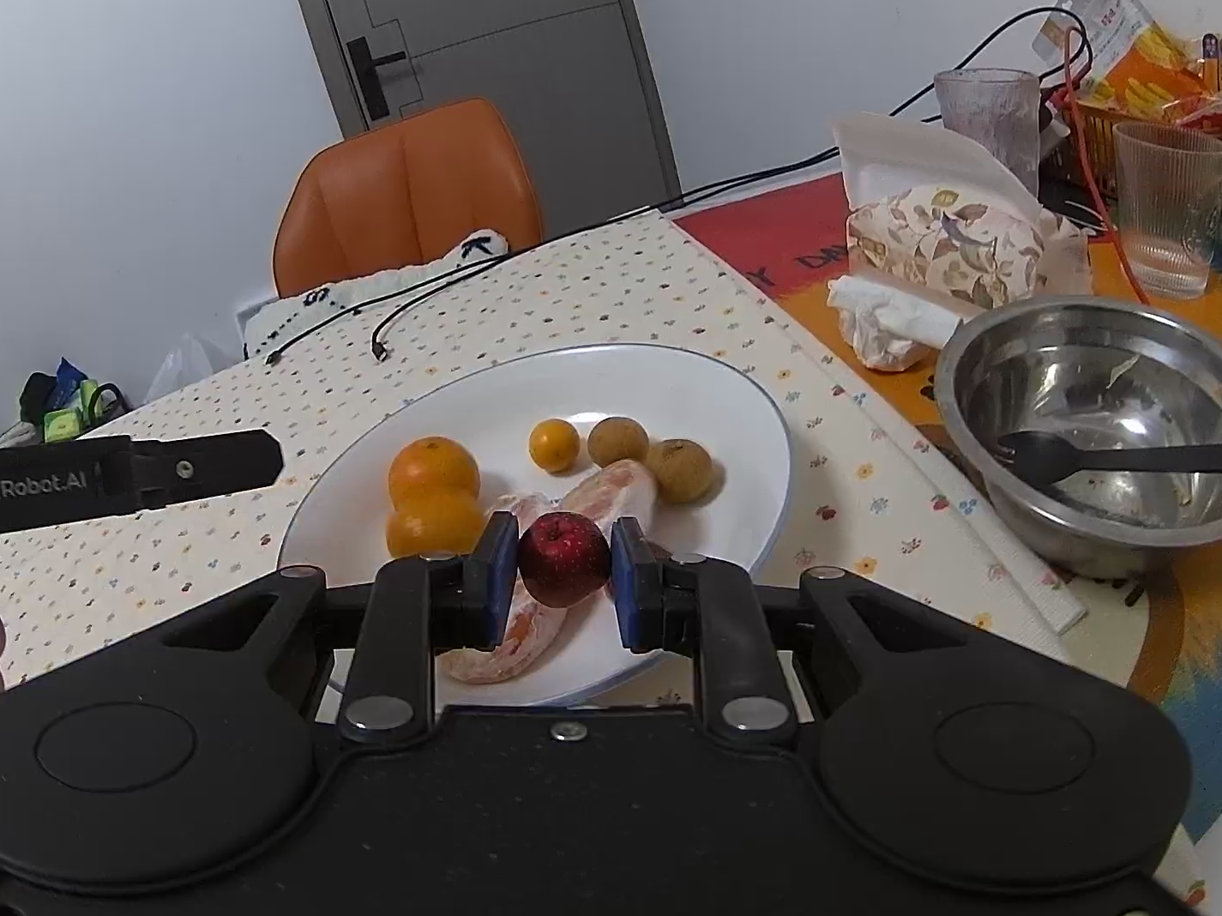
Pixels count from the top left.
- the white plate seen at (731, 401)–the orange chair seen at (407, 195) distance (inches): 33.9
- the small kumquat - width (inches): 0.9
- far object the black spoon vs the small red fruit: black spoon
